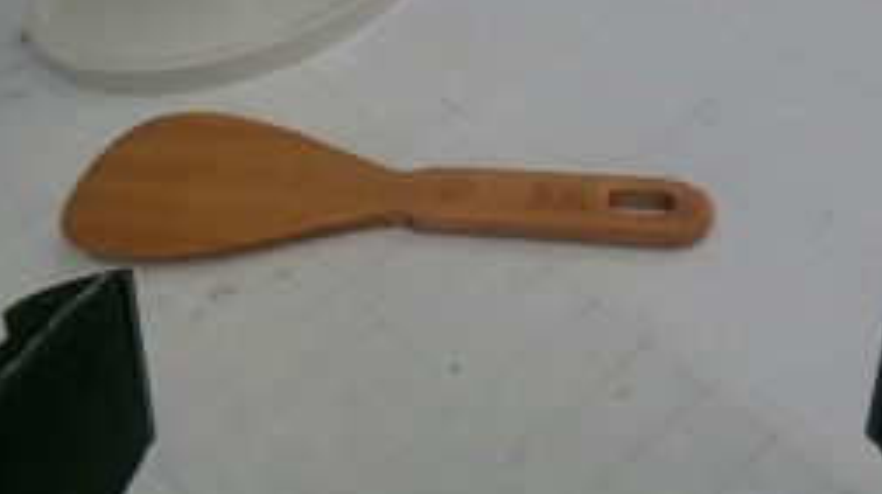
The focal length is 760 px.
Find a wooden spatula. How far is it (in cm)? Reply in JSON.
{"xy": [211, 183], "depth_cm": 27.1}
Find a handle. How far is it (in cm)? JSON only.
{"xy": [554, 204], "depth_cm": 23.3}
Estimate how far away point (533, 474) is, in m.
0.184
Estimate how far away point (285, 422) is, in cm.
20.7
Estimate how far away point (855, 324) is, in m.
0.197
